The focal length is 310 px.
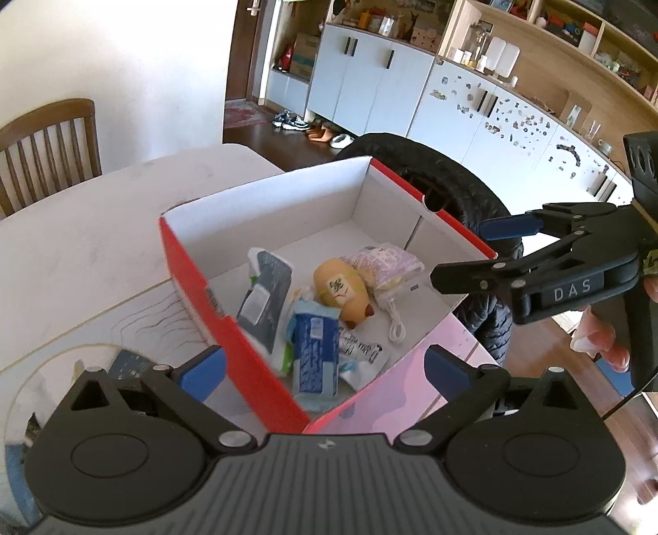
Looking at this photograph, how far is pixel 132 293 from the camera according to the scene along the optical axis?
0.987 feet

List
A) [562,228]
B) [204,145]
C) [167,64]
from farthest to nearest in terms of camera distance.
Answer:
[204,145]
[167,64]
[562,228]

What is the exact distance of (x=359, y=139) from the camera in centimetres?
72.1

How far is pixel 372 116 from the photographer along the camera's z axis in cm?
201.3

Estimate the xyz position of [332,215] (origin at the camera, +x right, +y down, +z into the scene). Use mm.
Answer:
(9, -81, 427)

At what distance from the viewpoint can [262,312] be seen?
0.827 feet

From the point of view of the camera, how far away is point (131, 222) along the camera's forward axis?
0.370 metres

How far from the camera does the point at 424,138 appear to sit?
5.923 feet

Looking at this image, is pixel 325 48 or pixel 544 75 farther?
pixel 325 48

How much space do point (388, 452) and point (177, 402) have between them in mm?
55

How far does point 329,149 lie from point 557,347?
2.204 metres

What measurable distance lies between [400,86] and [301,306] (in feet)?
6.545

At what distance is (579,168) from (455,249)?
60.20 inches

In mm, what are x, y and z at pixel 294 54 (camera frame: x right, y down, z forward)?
(-284, -1942, 2224)

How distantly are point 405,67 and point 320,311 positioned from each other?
1997mm

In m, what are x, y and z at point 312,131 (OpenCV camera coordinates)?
(-0.120, -1.222, 2.450)

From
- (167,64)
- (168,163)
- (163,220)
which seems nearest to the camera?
(163,220)

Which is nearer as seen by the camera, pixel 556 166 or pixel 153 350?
pixel 153 350

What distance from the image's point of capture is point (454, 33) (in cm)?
134.4

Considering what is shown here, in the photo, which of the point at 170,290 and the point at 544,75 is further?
the point at 544,75

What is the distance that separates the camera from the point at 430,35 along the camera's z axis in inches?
60.55

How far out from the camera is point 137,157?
1.002 meters

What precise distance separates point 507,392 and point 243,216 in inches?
11.46
